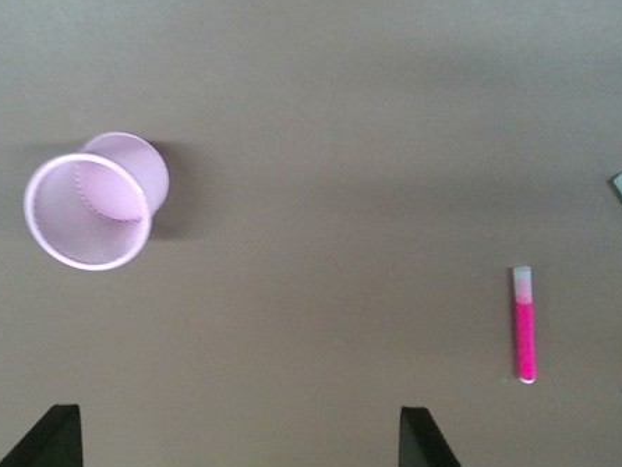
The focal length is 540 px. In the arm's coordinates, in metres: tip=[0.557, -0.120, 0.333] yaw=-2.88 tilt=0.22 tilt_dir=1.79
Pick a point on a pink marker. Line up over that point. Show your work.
Pink marker: pixel (525, 326)
Going straight down, the gripper lands at: (266, 191)
Gap right in the image ≈ 0.252 m
Gap up in the image ≈ -0.142 m
Image right, in the arm's axes = (cos(yaw), sin(yaw)) = (cos(-2.88), sin(-2.88)) = (-0.966, -0.259)
Image up, in the arm's axes = (-sin(yaw), cos(yaw)) = (0.259, -0.966)
Move = gap right × image right + gap up × image up = 0.252 × (-0.966, -0.259) + (-0.142) × (0.259, -0.966) = (-0.280, 0.072) m
Goal = tip + move = (0.557, -0.120) + (-0.280, 0.072) = (0.277, -0.048) m
Distance to move = √((-0.280)² + 0.072²) = 0.289 m
Lined up already (within 0.02 m)? 0.289 ≥ 0.02, so no
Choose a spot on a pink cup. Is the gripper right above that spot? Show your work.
Pink cup: pixel (95, 207)
Going straight down, the gripper lands at: (266, 191)
Gap right in the image ≈ -0.152 m
Gap up in the image ≈ -0.008 m
Image right, in the arm's axes = (cos(yaw), sin(yaw)) = (cos(-2.88), sin(-2.88)) = (-0.966, -0.259)
Image up, in the arm's axes = (-sin(yaw), cos(yaw)) = (0.259, -0.966)
Move = gap right × image right + gap up × image up = -0.152 × (-0.966, -0.259) + (-0.008) × (0.259, -0.966) = (0.145, 0.047) m
Goal = tip + move = (0.557, -0.120) + (0.145, 0.047) = (0.702, -0.073) m
Distance to move = √(0.145² + 0.047²) = 0.152 m
Lined up (within 0.02 m)? 0.152 ≥ 0.02, so no
